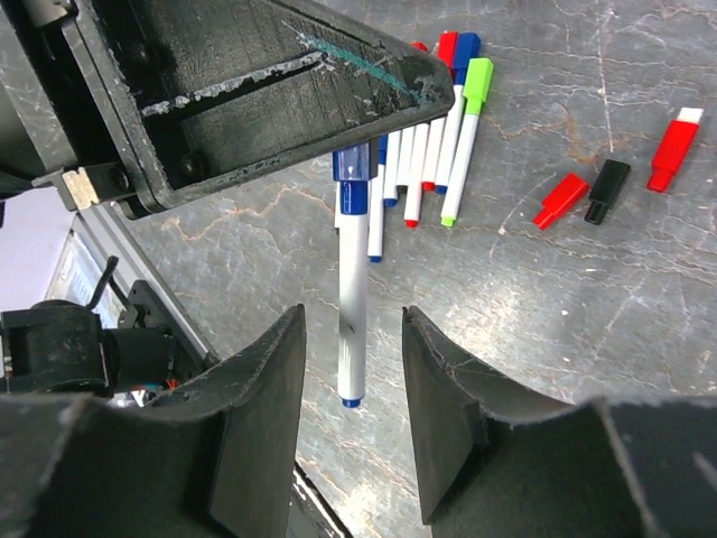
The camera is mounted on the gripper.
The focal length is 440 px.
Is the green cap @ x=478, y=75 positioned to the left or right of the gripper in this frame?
right
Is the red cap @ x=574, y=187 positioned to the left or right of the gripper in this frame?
right
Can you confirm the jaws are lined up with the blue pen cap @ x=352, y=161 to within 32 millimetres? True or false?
false
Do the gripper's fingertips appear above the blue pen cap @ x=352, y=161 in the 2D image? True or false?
false
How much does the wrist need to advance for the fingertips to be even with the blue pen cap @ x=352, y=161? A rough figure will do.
23 millimetres
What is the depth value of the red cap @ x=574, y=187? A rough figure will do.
235 millimetres
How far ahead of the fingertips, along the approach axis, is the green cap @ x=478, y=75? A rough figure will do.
186 millimetres
